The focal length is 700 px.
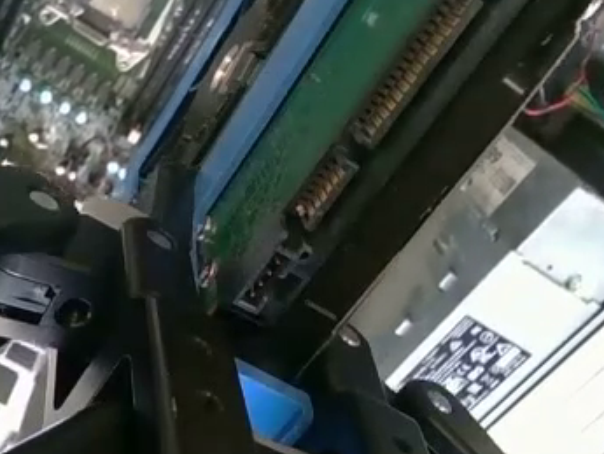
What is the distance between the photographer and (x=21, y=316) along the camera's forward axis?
3.98 inches

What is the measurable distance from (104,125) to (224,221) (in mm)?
368

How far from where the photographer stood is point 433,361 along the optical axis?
405 millimetres

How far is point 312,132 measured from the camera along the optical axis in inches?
4.73

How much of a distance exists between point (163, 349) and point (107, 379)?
0.047ft

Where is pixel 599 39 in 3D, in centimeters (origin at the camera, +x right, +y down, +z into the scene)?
(16.1, -10.2, 40.8)

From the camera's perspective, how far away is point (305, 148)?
0.120 metres

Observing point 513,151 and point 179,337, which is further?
point 513,151

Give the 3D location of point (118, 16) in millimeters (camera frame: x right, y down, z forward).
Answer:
(-120, -137, 445)

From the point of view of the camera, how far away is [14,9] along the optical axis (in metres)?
0.435

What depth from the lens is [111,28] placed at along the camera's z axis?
44.7cm

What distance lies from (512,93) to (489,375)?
33.2 cm

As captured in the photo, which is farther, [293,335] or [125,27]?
[125,27]

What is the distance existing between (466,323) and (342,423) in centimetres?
30.3

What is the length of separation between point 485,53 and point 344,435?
0.194ft

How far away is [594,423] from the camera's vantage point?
0.680 meters

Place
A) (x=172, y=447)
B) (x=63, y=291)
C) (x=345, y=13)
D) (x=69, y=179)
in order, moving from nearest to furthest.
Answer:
(x=172, y=447) → (x=63, y=291) → (x=345, y=13) → (x=69, y=179)

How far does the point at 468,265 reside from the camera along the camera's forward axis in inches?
15.86

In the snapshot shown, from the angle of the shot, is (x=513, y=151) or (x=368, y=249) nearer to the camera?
(x=368, y=249)

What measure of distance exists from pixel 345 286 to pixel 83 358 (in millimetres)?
44

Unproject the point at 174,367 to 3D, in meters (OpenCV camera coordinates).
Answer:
(-0.016, 0.017, 0.085)

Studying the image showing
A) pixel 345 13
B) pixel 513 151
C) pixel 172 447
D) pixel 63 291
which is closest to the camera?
pixel 172 447

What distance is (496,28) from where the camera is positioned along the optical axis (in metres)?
0.105
